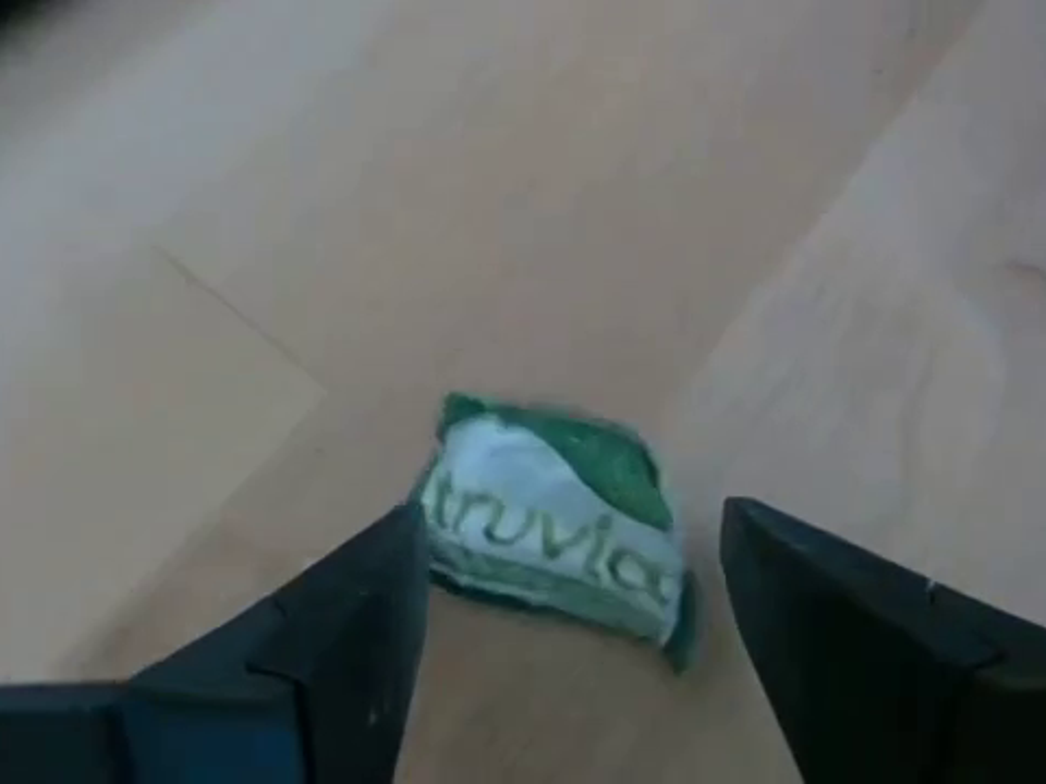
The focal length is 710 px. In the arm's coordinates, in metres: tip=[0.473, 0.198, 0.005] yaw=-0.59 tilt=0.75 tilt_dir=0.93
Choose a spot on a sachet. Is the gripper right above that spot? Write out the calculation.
Sachet: pixel (558, 519)
Spot straight below the gripper: (570, 522)
Offset right in the image ≈ -0.004 m
Offset up in the image ≈ -0.001 m
Image right, in the arm's axes = (cos(yaw), sin(yaw)) = (cos(-0.59), sin(-0.59)) = (0.831, -0.556)
Image up, in the arm's axes = (-sin(yaw), cos(yaw)) = (0.556, 0.831)
Move = offset right × image right + offset up × image up = -0.004 × (0.831, -0.556) + (-0.001) × (0.556, 0.831) = (-0.004, 0.001) m
Target = tip + move = (0.473, 0.198) + (-0.004, 0.001) = (0.469, 0.199) m
Length of the move = √((-0.004)² + 0.001²) = 0.004 m
Lined up (within 0.02 m)? 0.004 < 0.02, so yes
